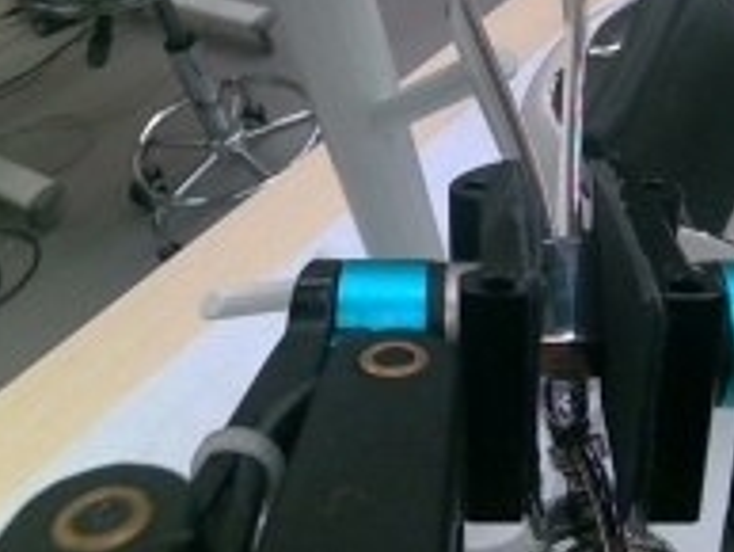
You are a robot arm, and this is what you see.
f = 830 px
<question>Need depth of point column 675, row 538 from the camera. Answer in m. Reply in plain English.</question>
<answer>It's roughly 0.29 metres from the lens.</answer>
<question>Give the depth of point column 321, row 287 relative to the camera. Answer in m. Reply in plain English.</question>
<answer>0.09 metres.</answer>
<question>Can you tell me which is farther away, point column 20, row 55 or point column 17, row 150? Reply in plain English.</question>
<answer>My answer is point column 20, row 55.</answer>
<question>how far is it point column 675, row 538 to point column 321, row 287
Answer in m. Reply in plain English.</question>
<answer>About 0.25 metres apart.</answer>
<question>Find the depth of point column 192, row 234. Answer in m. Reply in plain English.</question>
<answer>The camera is 1.36 metres from point column 192, row 234.</answer>
